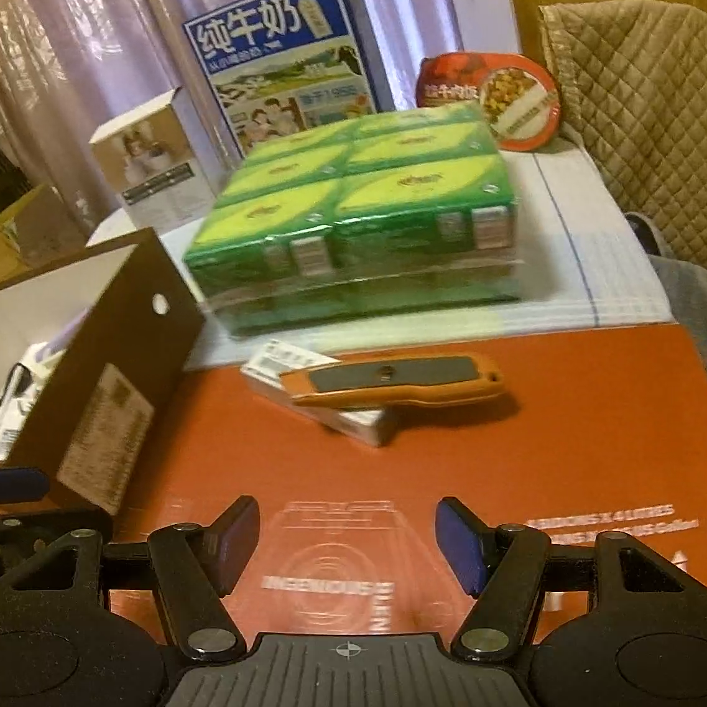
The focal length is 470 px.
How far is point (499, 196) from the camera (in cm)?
28.9
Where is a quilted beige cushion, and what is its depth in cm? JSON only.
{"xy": [671, 97], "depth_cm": 43.7}
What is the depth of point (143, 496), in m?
0.341
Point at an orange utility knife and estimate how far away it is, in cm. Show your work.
Position in the image: (454, 378)
Edge pixels: (282, 383), (502, 378)
Size in pixels = √((502 - 282)² + (383 - 378)²) = 220 px
Real size ≈ 14.3 cm
Depth = focal length × real size / size in pixels = 470 × 14.3 / 220 = 30.6 cm
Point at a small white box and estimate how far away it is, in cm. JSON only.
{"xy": [371, 426], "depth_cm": 29.6}
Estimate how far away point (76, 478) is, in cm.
29.0
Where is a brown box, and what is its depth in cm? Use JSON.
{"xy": [94, 411], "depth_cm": 31.1}
